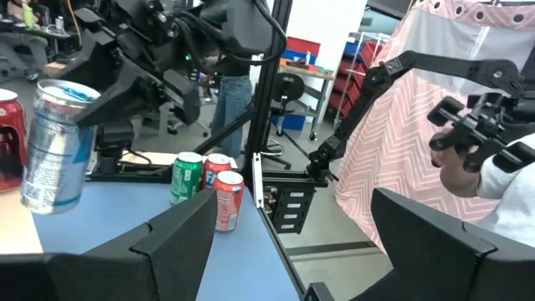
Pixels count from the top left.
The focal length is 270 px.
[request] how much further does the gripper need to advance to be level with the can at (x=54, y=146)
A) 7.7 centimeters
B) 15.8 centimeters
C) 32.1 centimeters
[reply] B
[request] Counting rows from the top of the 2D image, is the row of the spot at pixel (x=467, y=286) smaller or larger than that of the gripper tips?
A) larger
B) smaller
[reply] A
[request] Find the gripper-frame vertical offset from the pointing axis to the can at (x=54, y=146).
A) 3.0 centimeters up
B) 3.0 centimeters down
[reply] B
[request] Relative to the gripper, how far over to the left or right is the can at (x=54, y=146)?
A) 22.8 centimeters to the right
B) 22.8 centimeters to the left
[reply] B
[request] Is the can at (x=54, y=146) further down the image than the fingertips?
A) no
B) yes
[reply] A
